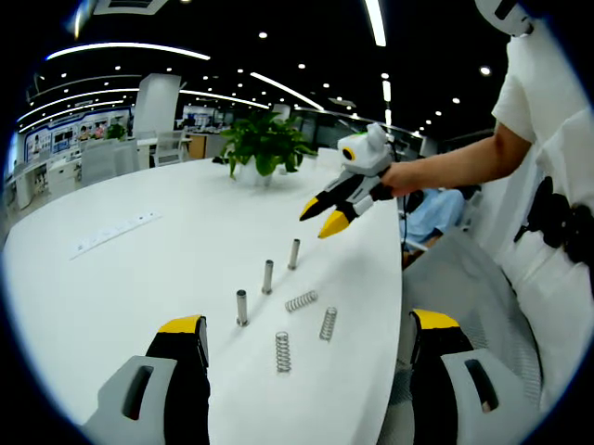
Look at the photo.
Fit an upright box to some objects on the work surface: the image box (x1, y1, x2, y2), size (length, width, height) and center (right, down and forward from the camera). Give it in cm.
- metal pin: [237, 289, 249, 327], [1.2, 0.9, 6.0], [-6.8, 10.8, 21.7] cm

